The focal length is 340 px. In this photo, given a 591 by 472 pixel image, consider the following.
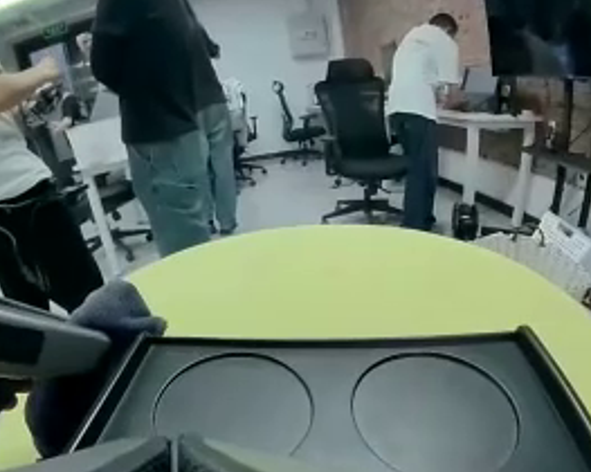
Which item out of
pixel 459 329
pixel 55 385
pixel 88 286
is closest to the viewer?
pixel 55 385

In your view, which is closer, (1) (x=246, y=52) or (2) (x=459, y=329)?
(2) (x=459, y=329)

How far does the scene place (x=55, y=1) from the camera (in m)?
3.353

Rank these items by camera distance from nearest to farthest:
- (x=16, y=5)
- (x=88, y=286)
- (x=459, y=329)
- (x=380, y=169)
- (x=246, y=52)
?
(x=459, y=329) < (x=88, y=286) < (x=380, y=169) < (x=16, y=5) < (x=246, y=52)

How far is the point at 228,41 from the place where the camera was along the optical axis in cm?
463.9

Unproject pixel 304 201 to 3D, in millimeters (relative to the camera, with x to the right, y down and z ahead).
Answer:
(92, -336, 3419)

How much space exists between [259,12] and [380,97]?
123.72 inches

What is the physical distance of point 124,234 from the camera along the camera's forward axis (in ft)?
8.050

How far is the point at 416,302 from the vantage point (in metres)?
0.397

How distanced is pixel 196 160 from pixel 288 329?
30.37 inches

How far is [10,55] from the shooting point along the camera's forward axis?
135.92 inches

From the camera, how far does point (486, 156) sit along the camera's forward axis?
3.007 meters

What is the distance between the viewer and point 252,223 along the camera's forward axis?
298.7cm

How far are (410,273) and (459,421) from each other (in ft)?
0.989

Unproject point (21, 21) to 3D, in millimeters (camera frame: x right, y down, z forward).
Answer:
(-3490, -3202, 3392)

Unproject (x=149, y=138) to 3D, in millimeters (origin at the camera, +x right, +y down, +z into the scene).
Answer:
(-398, -289, 901)

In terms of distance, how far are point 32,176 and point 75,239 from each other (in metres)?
0.233

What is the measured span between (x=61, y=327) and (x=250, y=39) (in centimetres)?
547.0

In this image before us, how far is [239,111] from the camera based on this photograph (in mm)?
3911

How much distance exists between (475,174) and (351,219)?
3.189 feet

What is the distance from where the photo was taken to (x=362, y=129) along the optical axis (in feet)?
8.878

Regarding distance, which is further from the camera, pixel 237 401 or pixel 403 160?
pixel 403 160

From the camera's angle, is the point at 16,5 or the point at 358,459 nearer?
the point at 358,459
